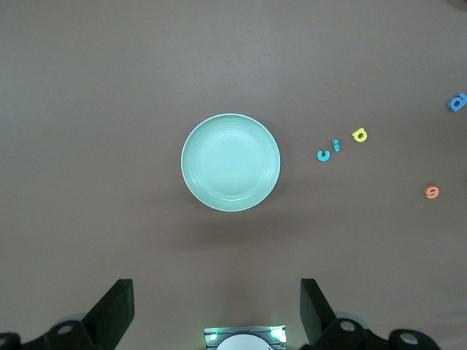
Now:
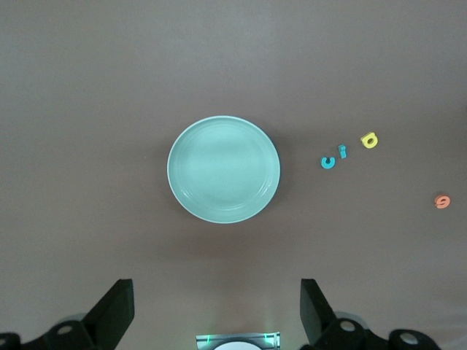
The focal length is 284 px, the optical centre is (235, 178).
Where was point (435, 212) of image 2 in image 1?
[425, 202]
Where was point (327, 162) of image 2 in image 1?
[323, 155]
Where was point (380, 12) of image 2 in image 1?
[361, 26]
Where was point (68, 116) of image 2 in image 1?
[97, 116]
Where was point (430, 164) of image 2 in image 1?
[417, 157]
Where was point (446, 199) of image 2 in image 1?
[436, 189]
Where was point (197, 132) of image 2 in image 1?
[207, 128]
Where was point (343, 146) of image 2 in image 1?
[336, 141]
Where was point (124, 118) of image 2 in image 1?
[145, 117]
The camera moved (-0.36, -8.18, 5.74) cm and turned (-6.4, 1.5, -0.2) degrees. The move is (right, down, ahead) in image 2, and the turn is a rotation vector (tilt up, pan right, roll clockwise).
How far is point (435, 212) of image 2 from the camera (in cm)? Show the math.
Match in image 1: (425, 202)
Lens distortion: small
Without the rotation = (425, 202) rotated by (6.4, -1.5, 0.2) degrees = (414, 171)
Shift in y = 171 - 212 = -41 px
Pixels from centre = 171 - 178 = -7 px
Depth = (focal length * move down - pixels from centre * move ahead) / shift = (284 * (-8.18) - (-7) * 5.74) / (-41) = (-2323.12 - (-40.18)) / (-41) = -2282.94 / (-41) = 55.7 cm
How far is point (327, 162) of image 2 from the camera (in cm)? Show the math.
Match in image 1: (323, 155)
Lens distortion: small
Without the rotation = (323, 155) rotated by (6.4, -1.5, 0.2) degrees = (316, 123)
Shift in y = 123 - 162 = -39 px
Pixels from centre = 123 - 178 = -55 px
Depth = (focal length * move down - pixels from centre * move ahead) / shift = (284 * (-8.18) - (-55) * 5.74) / (-39) = (-2323.12 - (-315.7)) / (-39) = -2007.42 / (-39) = 51.5 cm
